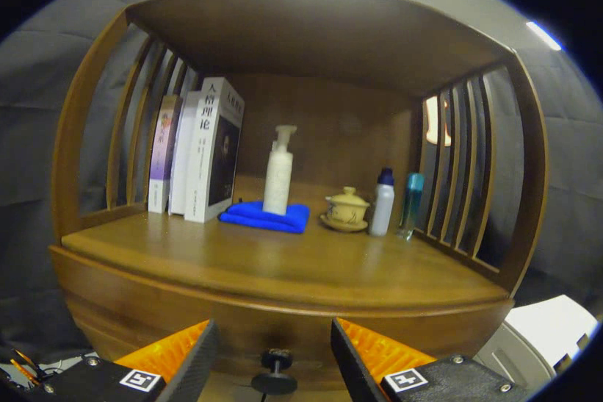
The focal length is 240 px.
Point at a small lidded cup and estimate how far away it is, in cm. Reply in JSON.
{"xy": [346, 207], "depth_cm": 39.1}
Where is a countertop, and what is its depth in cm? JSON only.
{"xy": [275, 260], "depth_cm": 25.2}
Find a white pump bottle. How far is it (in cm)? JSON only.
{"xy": [280, 172], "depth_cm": 40.3}
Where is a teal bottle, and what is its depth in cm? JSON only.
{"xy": [411, 201], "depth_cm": 41.1}
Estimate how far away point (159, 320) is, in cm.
18.0
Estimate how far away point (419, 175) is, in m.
0.394
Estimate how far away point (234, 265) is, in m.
0.227
